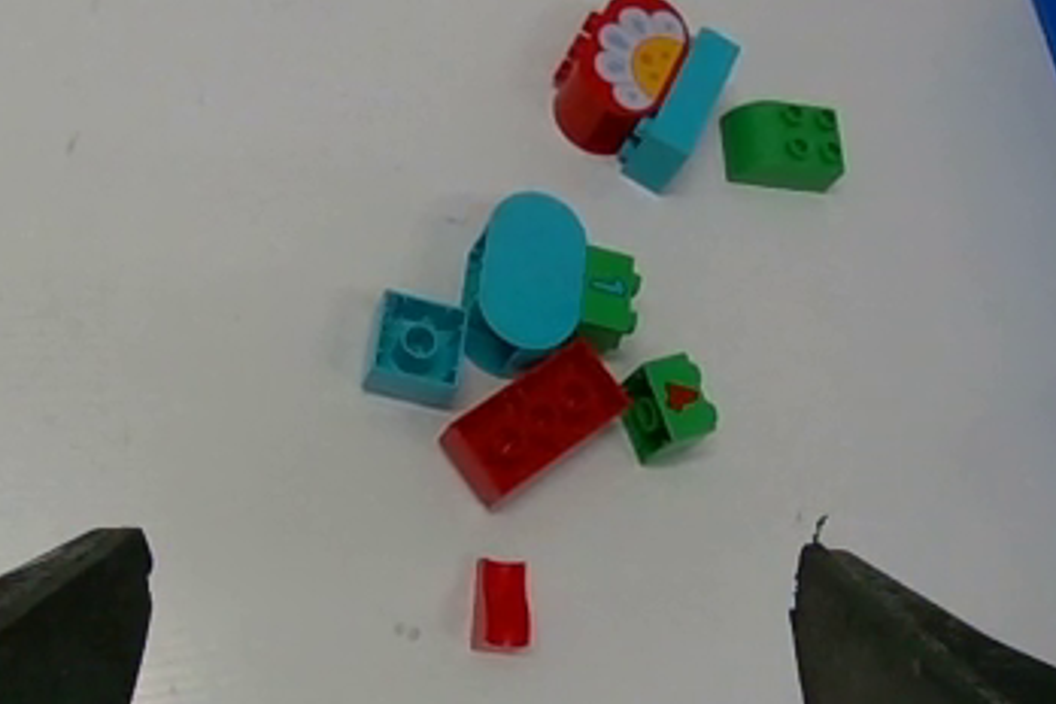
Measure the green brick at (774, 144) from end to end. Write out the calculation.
Physical span ≈ 5.0 cm
Endpoints: (724, 139), (842, 151)
Apparent span = √((842 - 724)² + (151 - 139)²) = 119 px
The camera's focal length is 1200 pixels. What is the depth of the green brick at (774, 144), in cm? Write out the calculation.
Distance from the camera = focal length × physical span / apparent span = 1200 × 5.0 / 119 = 50.4 cm
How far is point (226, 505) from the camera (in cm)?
40.4
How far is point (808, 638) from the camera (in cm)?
14.1
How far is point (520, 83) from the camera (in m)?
0.492
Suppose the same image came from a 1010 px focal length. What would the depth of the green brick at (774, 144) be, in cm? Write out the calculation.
Distance from the camera = focal length × physical span / apparent span = 1010 × 5.0 / 119 = 42.4 cm
